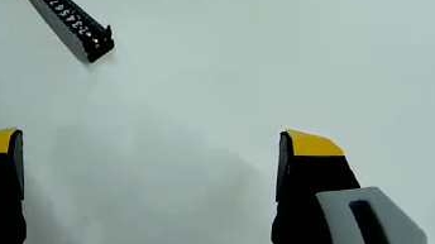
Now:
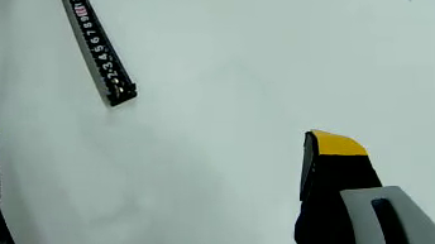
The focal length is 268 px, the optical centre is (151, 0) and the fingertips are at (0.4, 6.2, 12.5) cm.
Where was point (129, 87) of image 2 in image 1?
[104, 35]
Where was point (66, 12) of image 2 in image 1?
out of view
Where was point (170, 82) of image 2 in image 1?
[141, 44]
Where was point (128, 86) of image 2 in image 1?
[103, 34]
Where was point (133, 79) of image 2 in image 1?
[106, 26]
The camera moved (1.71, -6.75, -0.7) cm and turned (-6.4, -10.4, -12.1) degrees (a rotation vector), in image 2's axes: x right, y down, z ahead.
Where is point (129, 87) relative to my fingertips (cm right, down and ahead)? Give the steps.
In image 1: (104, 35)
Lens distortion: small
With the camera's turn undone = (104, 35) rotated by (6.4, 10.4, 12.1) degrees = (150, -1)
Parallax in y = -1 - 87 = -88 px
Pixels from centre = -1 - 0 = -1 px
Depth = (focal length · move down - pixels from centre · move ahead) / parallax = (268 · (-6.75) - (-1) · (-0.7)) / (-88) = (-1809 - 0.7) / (-88) = -1809.7 / (-88) = 20.6 cm
Right of the camera ≈ -1.8 cm
Down from the camera ≈ 7.0 cm
From the fingertips = (right, down, depth) - fingertips = (-1.8, 7.0, 20.6) - (0.4, 6.2, 12.5) = (-2.2, 0.8, 8.1) cm
Between the fingers? no
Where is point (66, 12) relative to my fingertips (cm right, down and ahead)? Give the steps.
In image 1: out of view, so can't triangulate
Depth ≈ 26.7 cm
Right of the camera ≈ -8.8 cm
Down from the camera ≈ 1.2 cm
From the fingertips = (right, down, depth) - fingertips = (-8.8, 1.2, 26.7) - (0.4, 6.2, 12.5) = (-9.2, -5.0, 14.2) cm
Between the fingers? no
